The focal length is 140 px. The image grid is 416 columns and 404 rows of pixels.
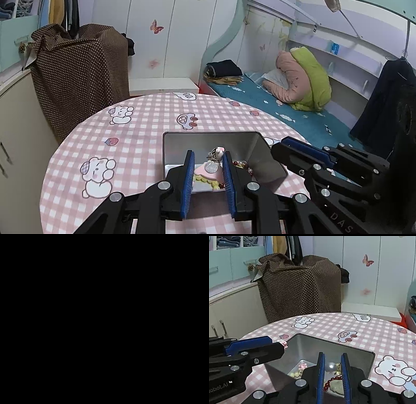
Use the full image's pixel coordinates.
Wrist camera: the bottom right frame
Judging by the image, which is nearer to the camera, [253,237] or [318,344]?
[318,344]

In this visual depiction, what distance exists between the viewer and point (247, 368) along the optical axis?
0.321 ft

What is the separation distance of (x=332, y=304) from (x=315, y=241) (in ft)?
2.774

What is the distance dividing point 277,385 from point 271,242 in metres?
1.172

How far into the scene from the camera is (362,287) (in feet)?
4.686

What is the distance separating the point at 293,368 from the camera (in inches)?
10.23

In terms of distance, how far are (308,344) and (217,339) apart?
0.528 ft

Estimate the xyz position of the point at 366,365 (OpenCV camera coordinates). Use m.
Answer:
(0.084, 0.073, 0.200)

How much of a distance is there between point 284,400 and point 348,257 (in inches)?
60.01

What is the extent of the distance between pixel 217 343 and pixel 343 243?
4.963ft

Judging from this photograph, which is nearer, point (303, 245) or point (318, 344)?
point (318, 344)

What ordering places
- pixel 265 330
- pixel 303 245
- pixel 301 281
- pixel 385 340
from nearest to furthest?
pixel 385 340 < pixel 265 330 < pixel 301 281 < pixel 303 245

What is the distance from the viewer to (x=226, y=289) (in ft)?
2.714

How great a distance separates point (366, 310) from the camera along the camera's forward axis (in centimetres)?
132.8

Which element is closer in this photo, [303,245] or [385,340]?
[385,340]

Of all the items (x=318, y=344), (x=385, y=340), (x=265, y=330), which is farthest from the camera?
(x=265, y=330)

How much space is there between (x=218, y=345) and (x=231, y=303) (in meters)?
0.788

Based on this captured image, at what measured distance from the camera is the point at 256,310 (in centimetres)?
100.7

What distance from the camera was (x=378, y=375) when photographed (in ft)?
0.732

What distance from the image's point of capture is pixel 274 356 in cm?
13.8

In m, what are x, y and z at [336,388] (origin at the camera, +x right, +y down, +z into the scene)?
(0.037, 0.111, 0.204)

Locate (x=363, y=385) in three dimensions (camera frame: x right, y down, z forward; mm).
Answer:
(29, 39, 72)

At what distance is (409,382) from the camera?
18.9 centimetres
